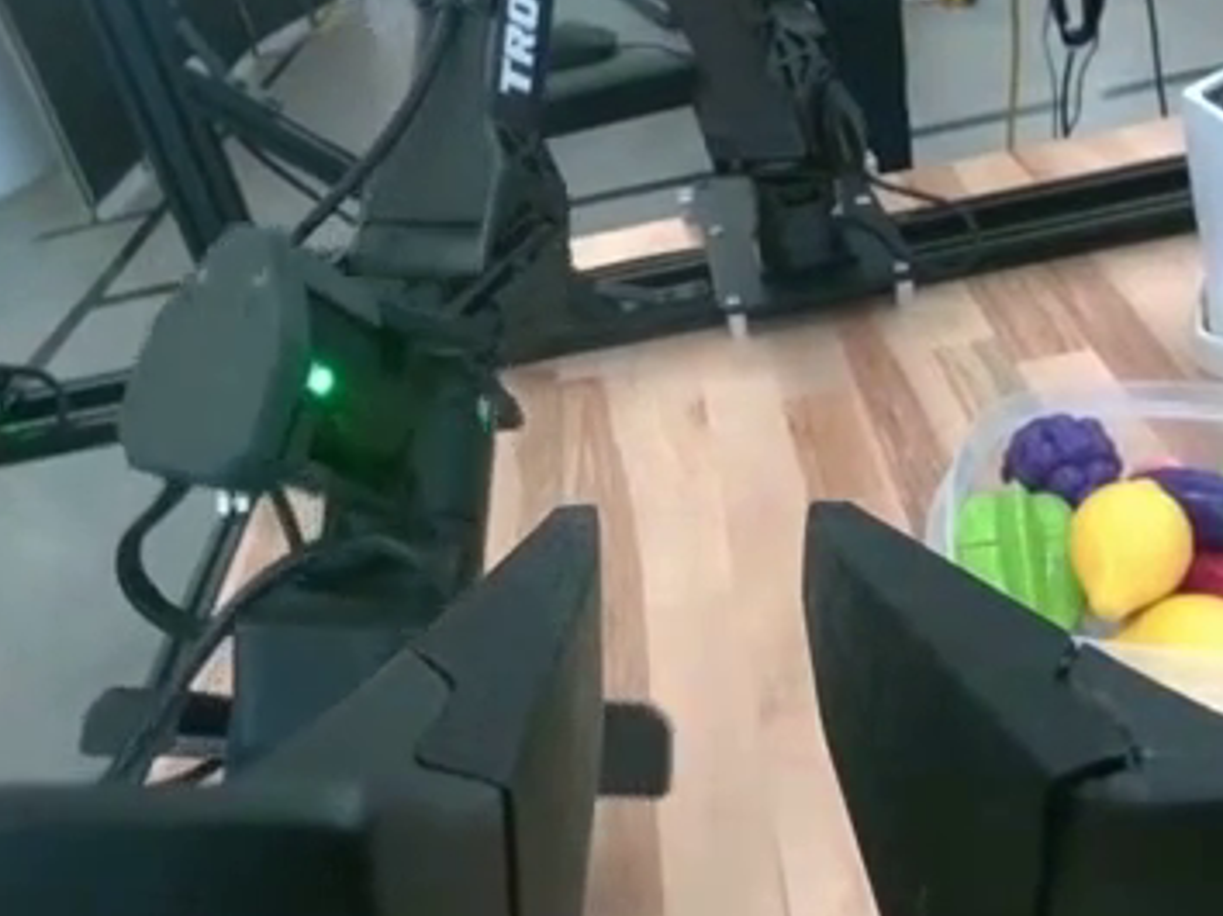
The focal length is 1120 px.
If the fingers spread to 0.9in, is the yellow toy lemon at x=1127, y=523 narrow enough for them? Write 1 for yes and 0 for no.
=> 0
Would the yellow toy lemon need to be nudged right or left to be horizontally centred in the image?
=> Left.
